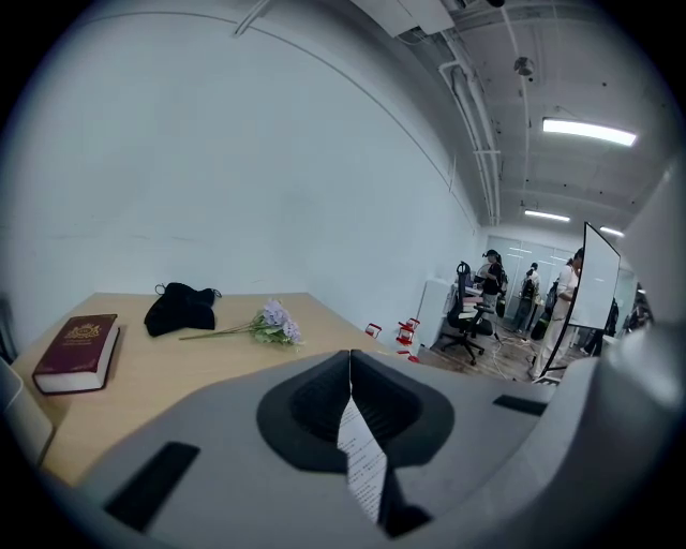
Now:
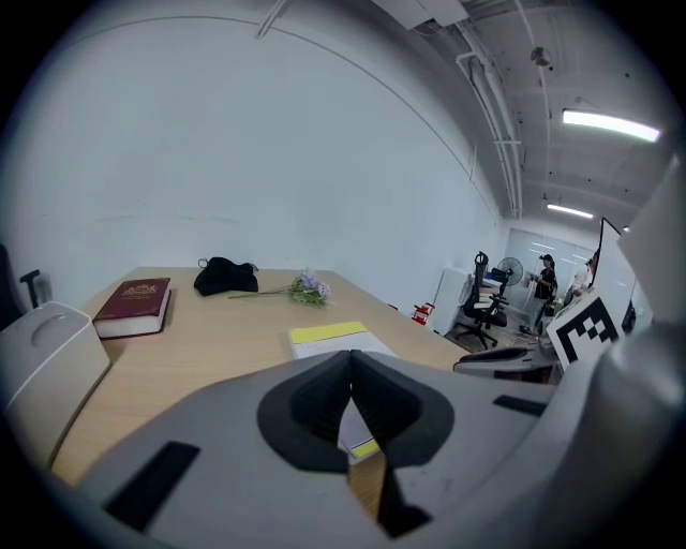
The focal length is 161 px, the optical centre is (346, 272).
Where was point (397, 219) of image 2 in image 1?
[377, 233]
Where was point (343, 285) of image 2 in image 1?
[318, 312]
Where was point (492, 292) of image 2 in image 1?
[476, 301]
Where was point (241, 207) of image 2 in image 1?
[201, 225]
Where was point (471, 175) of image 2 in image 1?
[450, 186]
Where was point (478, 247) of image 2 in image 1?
[459, 257]
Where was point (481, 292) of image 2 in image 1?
[465, 302]
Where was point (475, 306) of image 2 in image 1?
[459, 316]
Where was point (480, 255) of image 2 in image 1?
[462, 265]
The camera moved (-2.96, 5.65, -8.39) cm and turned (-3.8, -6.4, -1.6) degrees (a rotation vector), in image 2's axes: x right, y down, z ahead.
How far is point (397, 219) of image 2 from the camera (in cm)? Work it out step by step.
Same point in image 1: (377, 233)
Lens distortion: small
Without the rotation = (377, 233) rotated by (3.8, 6.4, 1.6) degrees = (398, 221)
Parallax in y = 221 − 219 = 2 px, too small to triangulate
Depth ≈ 114.1 cm
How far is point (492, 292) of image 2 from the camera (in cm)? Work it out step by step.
Same point in image 1: (476, 301)
Lens distortion: too large to triangulate
Depth ≈ 156.1 cm
